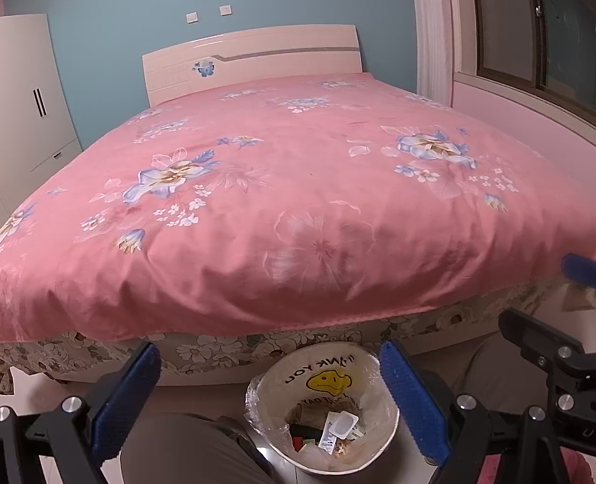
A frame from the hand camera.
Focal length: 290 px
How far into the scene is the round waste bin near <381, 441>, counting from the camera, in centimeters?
37.9 cm
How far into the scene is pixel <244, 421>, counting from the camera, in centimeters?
62.4 cm
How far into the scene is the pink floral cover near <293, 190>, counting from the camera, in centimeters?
44.1 cm
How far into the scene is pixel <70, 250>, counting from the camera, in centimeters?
36.6 cm
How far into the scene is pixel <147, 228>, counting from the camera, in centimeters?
40.3 cm
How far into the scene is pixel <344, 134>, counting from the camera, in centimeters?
68.5 cm
